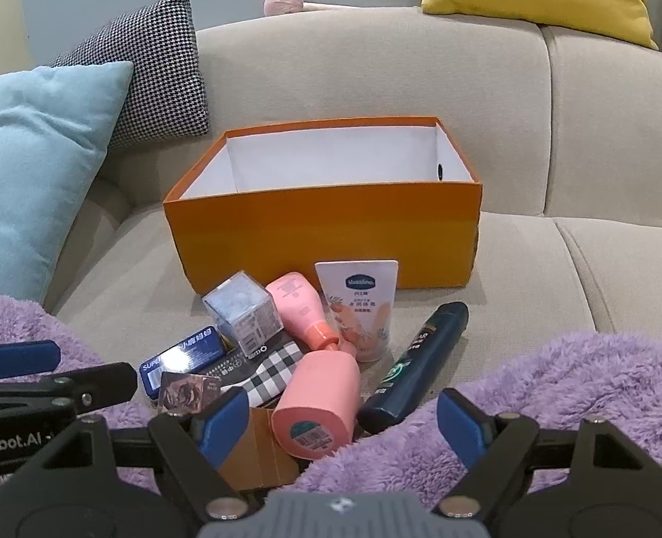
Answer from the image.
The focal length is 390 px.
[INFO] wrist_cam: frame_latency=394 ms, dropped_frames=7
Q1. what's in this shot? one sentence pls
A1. A robot gripper faces a pale sofa with an open orange box, a pile of toiletries and small boxes in front of it, cushions behind, and fluffy purple fabric in the foreground.

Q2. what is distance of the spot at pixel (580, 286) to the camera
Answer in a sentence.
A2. From the viewpoint of this photo, the spot at pixel (580, 286) is 0.399 meters away.

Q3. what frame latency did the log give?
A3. 394 ms

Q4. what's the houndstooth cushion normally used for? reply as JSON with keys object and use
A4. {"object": "houndstooth cushion", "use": "supporting your back or decorating a sofa"}

